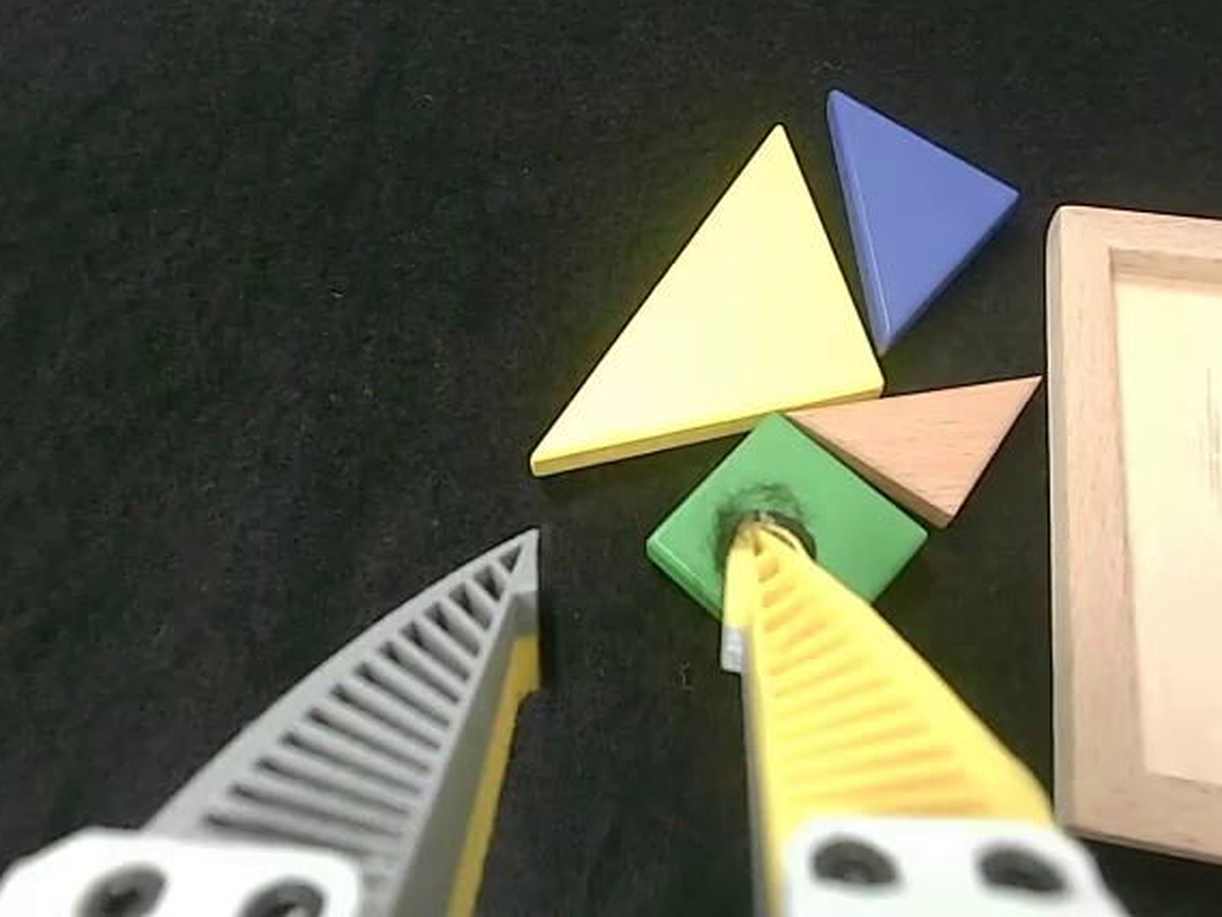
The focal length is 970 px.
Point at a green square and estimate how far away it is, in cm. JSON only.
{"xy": [812, 514], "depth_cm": 16.9}
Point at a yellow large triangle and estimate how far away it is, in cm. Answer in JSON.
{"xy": [726, 316], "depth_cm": 19.0}
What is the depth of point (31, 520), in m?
0.188
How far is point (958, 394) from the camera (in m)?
0.182
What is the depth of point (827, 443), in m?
0.177
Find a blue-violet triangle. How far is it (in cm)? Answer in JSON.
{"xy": [909, 205], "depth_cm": 20.1}
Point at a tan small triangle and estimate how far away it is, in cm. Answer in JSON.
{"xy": [928, 441], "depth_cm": 17.7}
